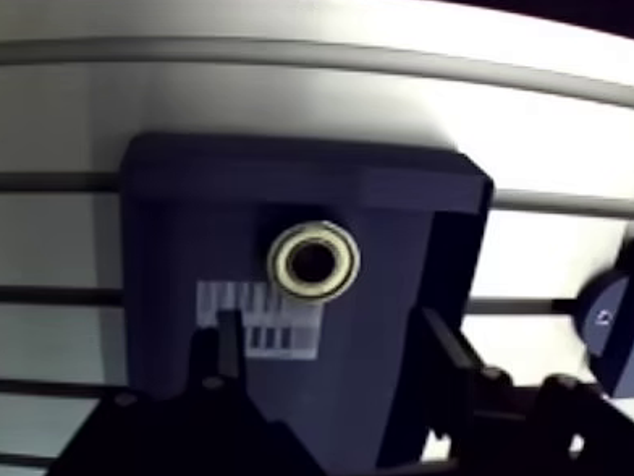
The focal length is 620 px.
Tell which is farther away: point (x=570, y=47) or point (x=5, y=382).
Point (x=5, y=382).

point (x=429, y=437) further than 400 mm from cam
No.

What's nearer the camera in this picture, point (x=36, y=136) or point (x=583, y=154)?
Going with point (x=36, y=136).

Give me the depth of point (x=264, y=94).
The camera is 215 mm from point (x=264, y=94).

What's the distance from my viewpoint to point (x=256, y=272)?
I'd say 236 mm.

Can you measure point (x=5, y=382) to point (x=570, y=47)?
It's about 284 mm.

